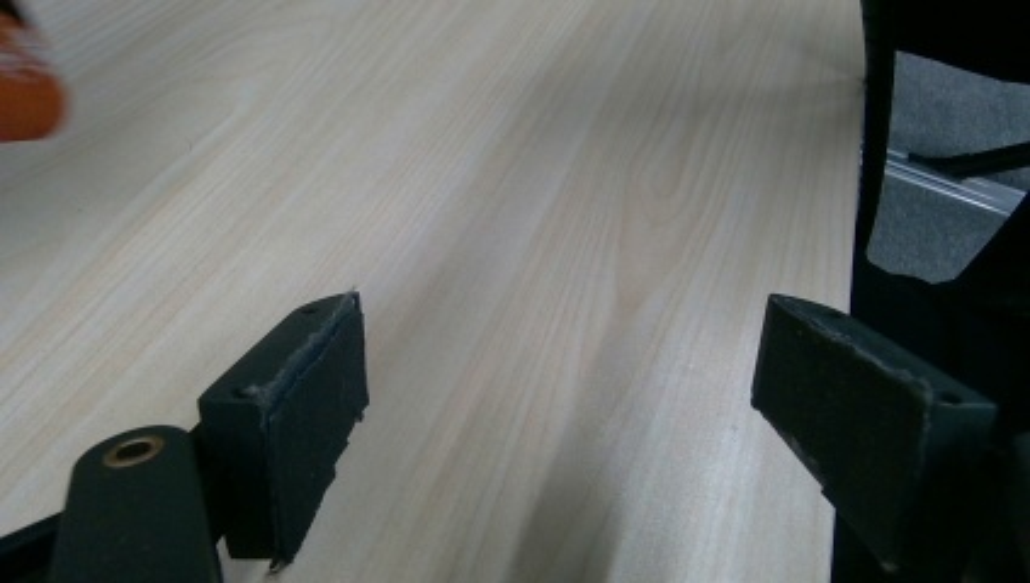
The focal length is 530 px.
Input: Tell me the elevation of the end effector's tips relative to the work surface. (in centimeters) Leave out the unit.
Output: 4.2
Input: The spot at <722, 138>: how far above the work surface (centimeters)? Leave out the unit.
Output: 0.0
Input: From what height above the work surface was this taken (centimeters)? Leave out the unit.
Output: 14.1
